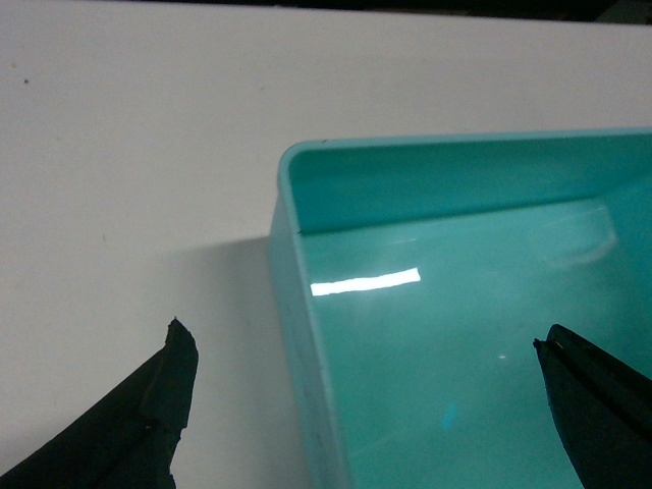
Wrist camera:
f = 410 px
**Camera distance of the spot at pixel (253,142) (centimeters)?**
27.5 cm from the camera.

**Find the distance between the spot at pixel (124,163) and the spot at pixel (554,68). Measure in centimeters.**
Estimated: 39.7 cm.

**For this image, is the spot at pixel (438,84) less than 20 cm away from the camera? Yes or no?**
No.

